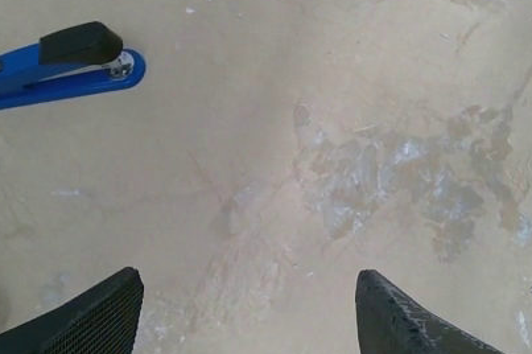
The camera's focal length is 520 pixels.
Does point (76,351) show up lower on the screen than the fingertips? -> Yes.
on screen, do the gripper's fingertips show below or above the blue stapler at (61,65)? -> Below.
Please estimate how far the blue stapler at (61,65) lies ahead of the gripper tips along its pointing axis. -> 11.1 in.
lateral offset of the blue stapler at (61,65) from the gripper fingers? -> 6.6 in to the left.
